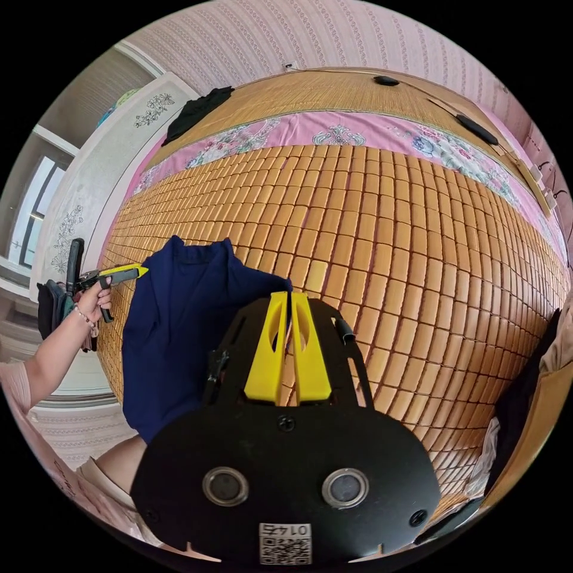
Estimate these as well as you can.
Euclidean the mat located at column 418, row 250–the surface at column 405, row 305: 5.7 centimetres
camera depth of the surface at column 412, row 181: 14.3 centimetres
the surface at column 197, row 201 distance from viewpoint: 25.4 centimetres
